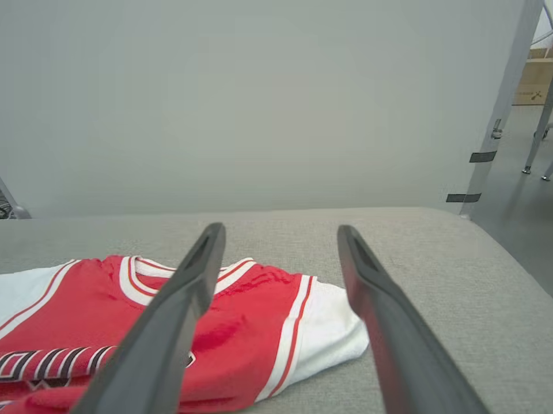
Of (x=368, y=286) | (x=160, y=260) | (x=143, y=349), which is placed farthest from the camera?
(x=160, y=260)

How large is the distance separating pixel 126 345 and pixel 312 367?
8.13 inches

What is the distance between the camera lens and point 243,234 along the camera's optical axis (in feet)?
1.360

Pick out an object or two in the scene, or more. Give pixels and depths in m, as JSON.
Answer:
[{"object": "garment", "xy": [94, 316], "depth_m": 0.282}]

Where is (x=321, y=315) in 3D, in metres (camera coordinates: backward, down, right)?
(-0.261, 0.101, 0.042)

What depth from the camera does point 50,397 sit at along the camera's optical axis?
170mm

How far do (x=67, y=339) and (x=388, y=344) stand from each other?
1.011 ft

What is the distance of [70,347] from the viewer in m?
0.250

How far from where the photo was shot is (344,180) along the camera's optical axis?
622mm

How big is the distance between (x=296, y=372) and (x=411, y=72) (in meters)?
0.511

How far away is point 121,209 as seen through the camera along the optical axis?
2.450ft

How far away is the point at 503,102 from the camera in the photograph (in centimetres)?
50.6

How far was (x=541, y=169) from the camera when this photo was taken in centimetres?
141.2

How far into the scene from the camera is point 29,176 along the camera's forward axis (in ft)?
2.399

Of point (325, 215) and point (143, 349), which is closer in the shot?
point (143, 349)

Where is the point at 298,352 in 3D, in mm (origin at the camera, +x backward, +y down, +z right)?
(-219, 113, 17)

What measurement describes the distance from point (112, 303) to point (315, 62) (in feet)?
1.598

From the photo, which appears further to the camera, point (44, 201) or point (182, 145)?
point (44, 201)
